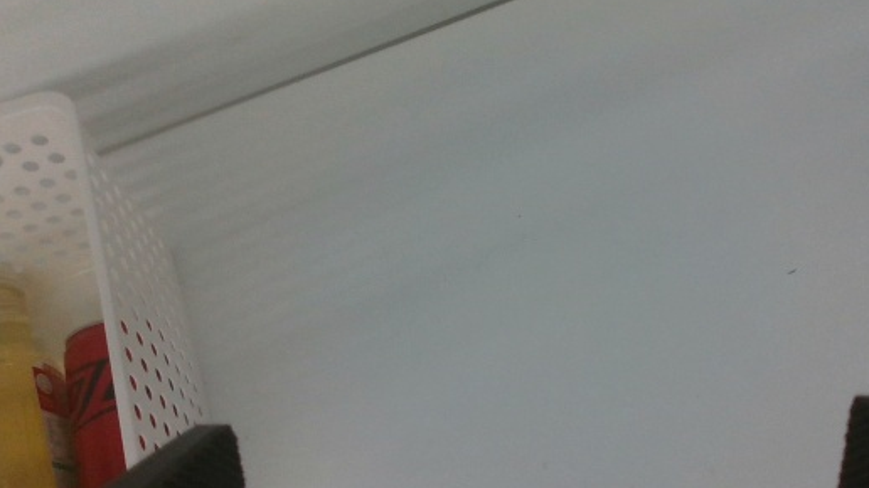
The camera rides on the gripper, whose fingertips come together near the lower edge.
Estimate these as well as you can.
whats the distance to the yellow juice bottle at (x=5, y=433) from the gripper fingers
Reply in plain English.
=> I'd put it at 40.1 cm.
The gripper must shift which way to line up with the red soda can at (x=93, y=408), left or right? Reply in plain English.
=> Left, that's it.
In the direction the gripper is pointing, how far off is the red soda can at (x=93, y=408)? Reply in plain English.
=> Close to 25.8 cm.
